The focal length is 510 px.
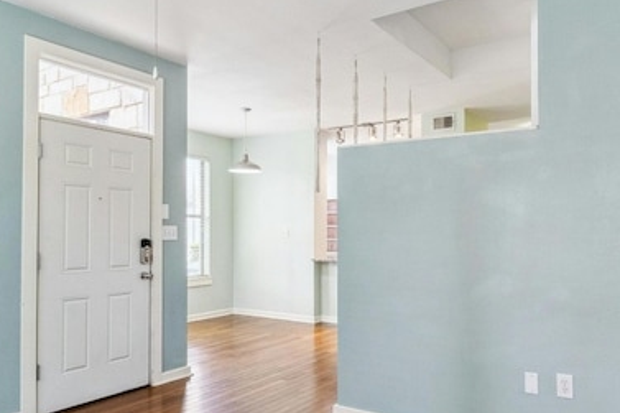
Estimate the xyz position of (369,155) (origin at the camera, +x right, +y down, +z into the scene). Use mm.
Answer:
(387, -320, 3326)

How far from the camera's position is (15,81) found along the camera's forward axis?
332 cm

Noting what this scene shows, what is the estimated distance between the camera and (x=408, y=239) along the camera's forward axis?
3.13 m

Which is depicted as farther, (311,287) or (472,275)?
(311,287)

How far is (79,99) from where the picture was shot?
12.9 ft

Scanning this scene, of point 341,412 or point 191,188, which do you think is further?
point 191,188

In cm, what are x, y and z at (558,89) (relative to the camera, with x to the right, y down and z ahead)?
(131, -61, 271)

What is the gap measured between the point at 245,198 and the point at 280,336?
2.52m

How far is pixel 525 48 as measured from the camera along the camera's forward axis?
4.33 metres

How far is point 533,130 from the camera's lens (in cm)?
276

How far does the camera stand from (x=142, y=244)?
13.1ft

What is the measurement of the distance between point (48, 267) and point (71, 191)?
544mm

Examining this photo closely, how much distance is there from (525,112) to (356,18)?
10.7 ft

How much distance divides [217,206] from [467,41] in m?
4.37

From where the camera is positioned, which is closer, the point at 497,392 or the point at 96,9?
the point at 497,392

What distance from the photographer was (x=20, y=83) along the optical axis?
3344 mm

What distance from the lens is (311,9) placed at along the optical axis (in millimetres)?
3349

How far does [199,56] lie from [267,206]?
11.6 feet

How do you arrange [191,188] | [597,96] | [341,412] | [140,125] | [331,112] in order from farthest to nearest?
[191,188] > [331,112] > [140,125] > [341,412] > [597,96]

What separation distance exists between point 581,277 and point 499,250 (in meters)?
0.43

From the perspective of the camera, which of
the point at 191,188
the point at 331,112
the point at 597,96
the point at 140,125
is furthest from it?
the point at 191,188

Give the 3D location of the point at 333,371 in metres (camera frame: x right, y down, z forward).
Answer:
(0.21, 1.49, 4.46)

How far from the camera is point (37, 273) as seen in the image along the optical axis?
3.33 metres
